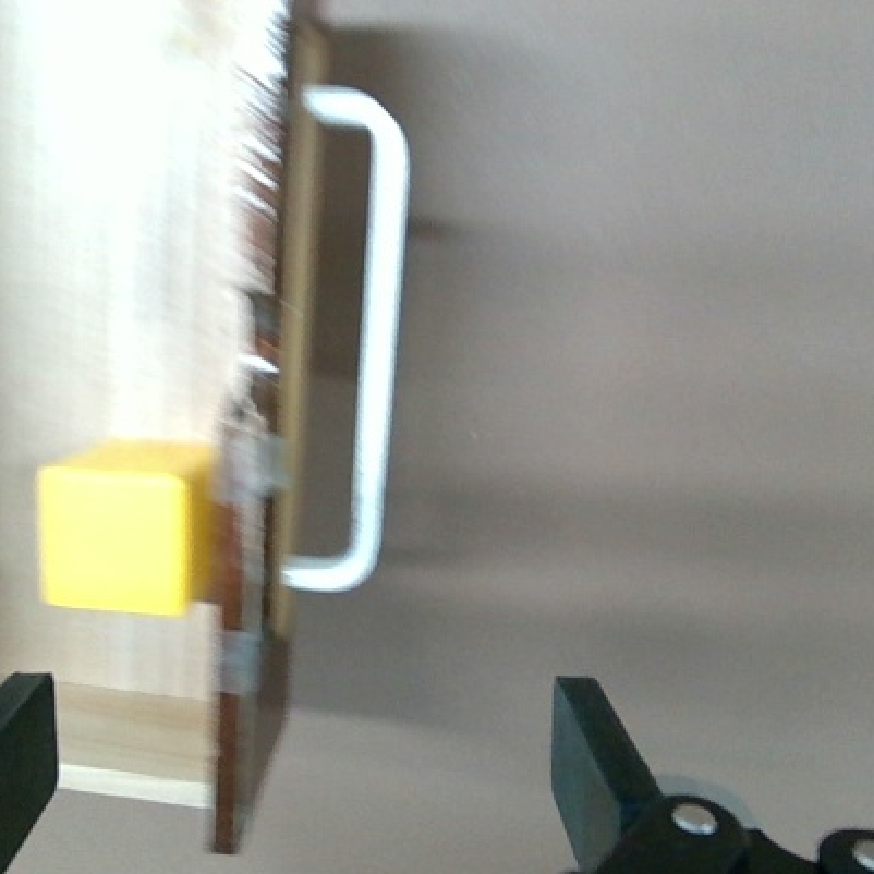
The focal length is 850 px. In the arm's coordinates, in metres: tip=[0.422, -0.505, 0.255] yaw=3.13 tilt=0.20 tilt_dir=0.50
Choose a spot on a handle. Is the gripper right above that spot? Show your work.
Handle: at (343, 107)
Going straight down, the gripper lands at: (431, 402)
Gap right in the picture: about -0.014 m
Gap up in the picture: about 0.126 m
Picture right, in the arm's axes = (cos(yaw), sin(yaw)) = (cos(3.13), sin(3.13)) = (-1.000, 0.012)
Picture up, in the arm's axes = (-sin(yaw), cos(yaw)) = (-0.012, -1.000)
Move = gap right * picture right + gap up * picture up = -0.014 * (-1.000, 0.012) + 0.126 * (-0.012, -1.000) = (0.012, -0.126) m
Target = tip + move = (0.422, -0.505) + (0.012, -0.126) = (0.434, -0.631) m
Distance to move = sqrt(0.012^2 + (-0.126)^2) = 0.127 m
Lined up (within 0.02 m)? 0.127 >= 0.02, so no
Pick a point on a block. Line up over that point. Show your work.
Block: at (125, 511)
Going straight down, the gripper lands at: (431, 402)
Gap right in the picture: about -0.086 m
Gap up in the picture: about -0.002 m
Picture right, in the arm's axes = (cos(yaw), sin(yaw)) = (cos(3.13), sin(3.13)) = (-1.000, 0.012)
Picture up, in the arm's axes = (-sin(yaw), cos(yaw)) = (-0.012, -1.000)
Move = gap right * picture right + gap up * picture up = -0.086 * (-1.000, 0.012) + (-0.002) * (-0.012, -1.000) = (0.086, 0.001) m
Target = tip + move = (0.422, -0.505) + (0.086, 0.001) = (0.508, -0.504) m
Distance to move = sqrt(0.086^2 + 0.001^2) = 0.086 m
Already lined up (within 0.02 m)? 0.086 >= 0.02, so no
